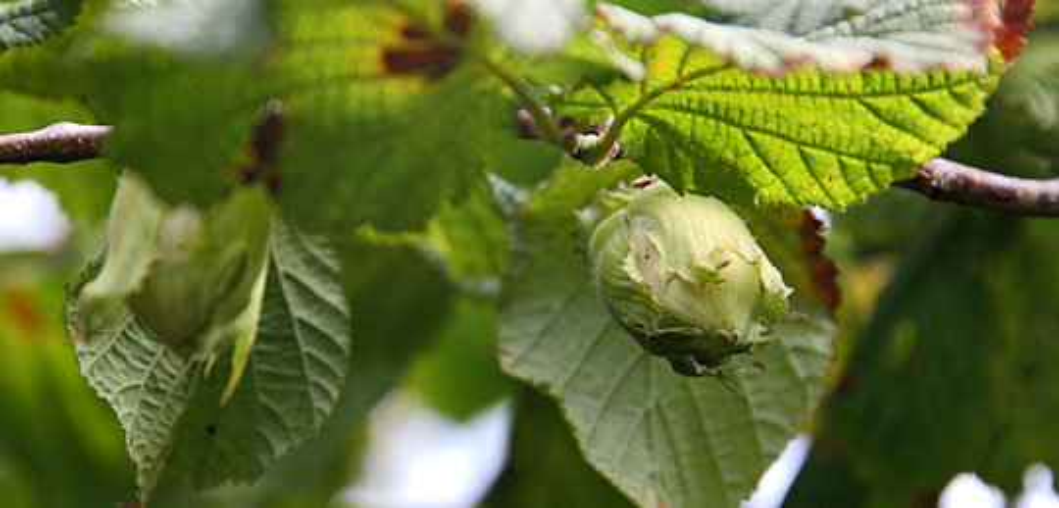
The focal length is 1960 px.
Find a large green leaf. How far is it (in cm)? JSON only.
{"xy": [263, 393], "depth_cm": 32.3}
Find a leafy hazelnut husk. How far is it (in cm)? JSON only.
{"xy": [683, 277], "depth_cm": 26.8}
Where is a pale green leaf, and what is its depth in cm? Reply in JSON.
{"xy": [781, 126], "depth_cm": 27.5}
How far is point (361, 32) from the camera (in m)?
0.24
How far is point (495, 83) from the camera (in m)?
0.25
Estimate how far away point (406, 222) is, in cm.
25.9
